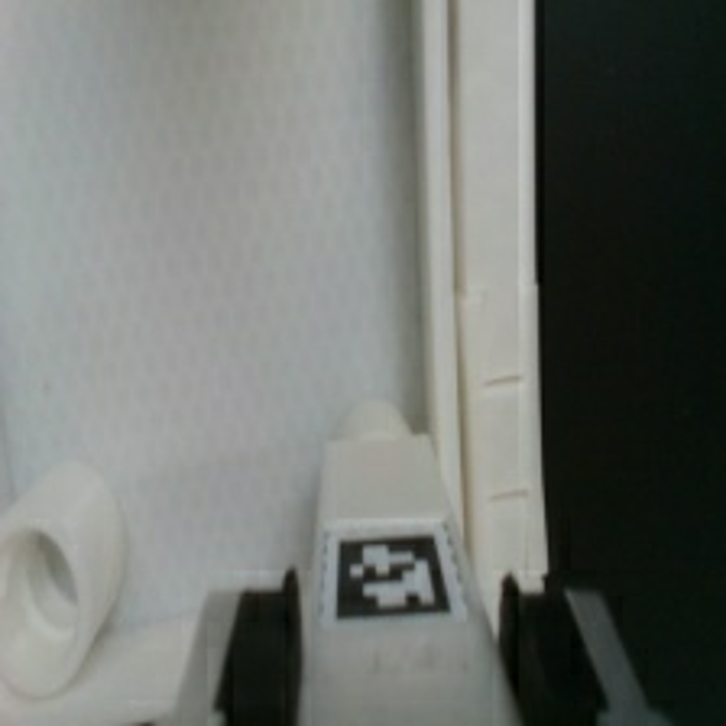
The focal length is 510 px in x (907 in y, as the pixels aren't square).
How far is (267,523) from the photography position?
0.178 metres

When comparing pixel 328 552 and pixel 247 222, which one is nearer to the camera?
pixel 328 552

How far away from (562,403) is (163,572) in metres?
0.142

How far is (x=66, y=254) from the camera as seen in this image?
0.166 meters

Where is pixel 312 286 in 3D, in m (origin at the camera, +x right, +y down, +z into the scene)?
(-0.018, -0.013, 0.170)

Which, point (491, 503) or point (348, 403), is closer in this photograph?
point (491, 503)

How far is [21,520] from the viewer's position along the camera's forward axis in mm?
151

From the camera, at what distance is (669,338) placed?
0.580ft

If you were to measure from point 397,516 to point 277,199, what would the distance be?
88mm

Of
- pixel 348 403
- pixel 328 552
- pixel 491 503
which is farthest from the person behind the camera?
pixel 348 403

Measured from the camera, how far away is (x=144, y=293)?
168 mm

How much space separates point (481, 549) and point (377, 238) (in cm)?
6.4

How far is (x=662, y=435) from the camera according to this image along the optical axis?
180mm

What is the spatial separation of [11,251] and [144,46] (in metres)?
0.057

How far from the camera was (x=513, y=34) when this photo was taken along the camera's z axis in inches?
5.40

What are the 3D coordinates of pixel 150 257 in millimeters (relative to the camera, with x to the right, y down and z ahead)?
(-71, -18, 167)

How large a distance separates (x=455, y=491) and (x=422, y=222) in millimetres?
48

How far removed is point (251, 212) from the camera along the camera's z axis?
0.167 m

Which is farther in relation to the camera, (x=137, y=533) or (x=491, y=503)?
(x=137, y=533)

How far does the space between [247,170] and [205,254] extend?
21 mm

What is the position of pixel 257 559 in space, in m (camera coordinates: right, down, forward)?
(-0.039, 0.040, 0.179)

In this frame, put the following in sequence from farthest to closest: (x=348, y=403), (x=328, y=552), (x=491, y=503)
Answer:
(x=348, y=403), (x=491, y=503), (x=328, y=552)

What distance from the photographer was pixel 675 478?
18.2 cm
